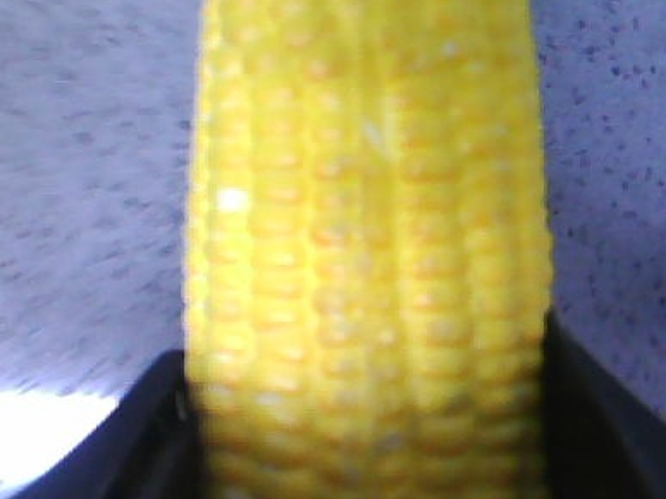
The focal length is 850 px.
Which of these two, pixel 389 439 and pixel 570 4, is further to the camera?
pixel 570 4

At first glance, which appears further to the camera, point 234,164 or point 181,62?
point 181,62

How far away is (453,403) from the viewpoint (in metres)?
0.10

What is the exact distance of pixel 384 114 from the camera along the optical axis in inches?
3.68

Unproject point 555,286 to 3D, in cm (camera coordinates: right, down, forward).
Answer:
(5.7, 0.9, 21.7)

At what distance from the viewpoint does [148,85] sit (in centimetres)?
20.9

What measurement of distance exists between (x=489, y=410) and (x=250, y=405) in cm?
2.7

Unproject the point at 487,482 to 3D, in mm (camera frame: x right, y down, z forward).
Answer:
(17, 25, 95)

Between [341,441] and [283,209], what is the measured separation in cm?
2.6

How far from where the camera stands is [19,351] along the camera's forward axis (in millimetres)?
209

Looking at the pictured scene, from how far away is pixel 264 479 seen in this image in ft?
0.31

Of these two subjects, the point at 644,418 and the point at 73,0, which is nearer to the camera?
the point at 644,418

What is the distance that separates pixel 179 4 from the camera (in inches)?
8.24

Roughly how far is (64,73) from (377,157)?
139 millimetres

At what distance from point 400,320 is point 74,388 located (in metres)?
0.14

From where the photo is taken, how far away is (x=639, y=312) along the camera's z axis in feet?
0.72

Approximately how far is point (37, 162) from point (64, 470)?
5.58 inches

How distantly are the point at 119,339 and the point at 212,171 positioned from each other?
0.12 m

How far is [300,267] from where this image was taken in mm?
93

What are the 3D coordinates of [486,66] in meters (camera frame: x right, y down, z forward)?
(0.018, -0.021, 0.097)

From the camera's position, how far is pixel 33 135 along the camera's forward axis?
0.682 ft
